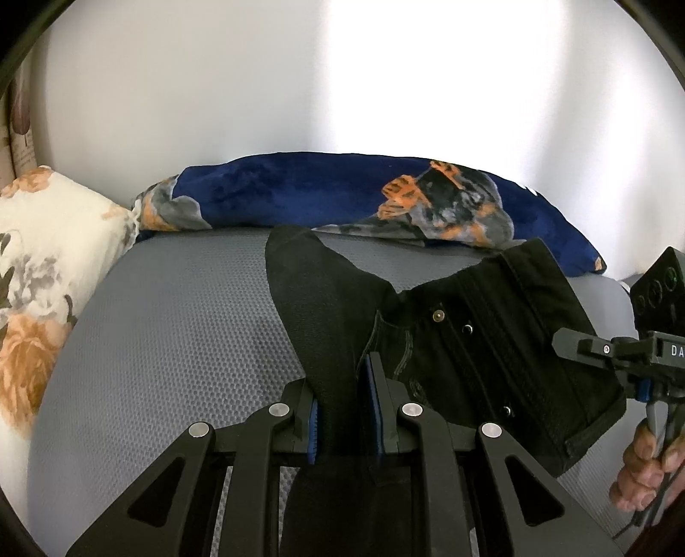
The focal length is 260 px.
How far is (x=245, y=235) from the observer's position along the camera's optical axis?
0.360 meters

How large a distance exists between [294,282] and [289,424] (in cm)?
7.0

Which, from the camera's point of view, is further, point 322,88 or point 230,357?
point 322,88

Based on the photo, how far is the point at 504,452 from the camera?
0.173ft

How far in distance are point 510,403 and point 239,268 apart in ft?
1.025

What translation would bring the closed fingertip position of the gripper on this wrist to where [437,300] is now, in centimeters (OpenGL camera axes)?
(6.1, 2.7, -3.3)

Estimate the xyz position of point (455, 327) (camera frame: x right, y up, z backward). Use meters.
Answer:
(0.070, -0.023, -0.153)

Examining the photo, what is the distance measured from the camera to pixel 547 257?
154mm

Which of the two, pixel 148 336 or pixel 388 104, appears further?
pixel 388 104

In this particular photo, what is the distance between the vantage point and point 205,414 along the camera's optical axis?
0.182m

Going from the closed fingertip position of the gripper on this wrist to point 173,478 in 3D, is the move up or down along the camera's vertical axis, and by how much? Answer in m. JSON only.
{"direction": "down", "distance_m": 0.017}

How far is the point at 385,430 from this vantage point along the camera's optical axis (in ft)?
0.228

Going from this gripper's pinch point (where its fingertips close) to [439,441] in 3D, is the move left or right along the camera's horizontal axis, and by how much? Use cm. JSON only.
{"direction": "right", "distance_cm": 2.7}

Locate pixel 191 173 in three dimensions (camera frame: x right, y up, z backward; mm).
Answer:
(-244, 187, -341)

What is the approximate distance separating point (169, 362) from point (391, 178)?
0.342 m

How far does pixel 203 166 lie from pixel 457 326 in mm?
430

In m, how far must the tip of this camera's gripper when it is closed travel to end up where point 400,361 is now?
0.034

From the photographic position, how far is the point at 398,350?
0.144 meters

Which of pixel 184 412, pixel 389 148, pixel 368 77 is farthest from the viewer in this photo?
pixel 389 148

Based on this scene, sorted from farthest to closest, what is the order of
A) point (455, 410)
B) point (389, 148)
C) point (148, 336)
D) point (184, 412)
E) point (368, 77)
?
1. point (389, 148)
2. point (368, 77)
3. point (148, 336)
4. point (184, 412)
5. point (455, 410)

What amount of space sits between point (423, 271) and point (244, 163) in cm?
29.7

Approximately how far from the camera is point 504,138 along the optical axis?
1.102 ft

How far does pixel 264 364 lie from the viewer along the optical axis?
228 mm

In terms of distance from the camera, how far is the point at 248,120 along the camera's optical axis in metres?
0.337

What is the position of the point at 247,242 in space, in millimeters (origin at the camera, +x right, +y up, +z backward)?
(-136, 67, -351)

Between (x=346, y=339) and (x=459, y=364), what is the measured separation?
7.1 cm

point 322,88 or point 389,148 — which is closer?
point 322,88
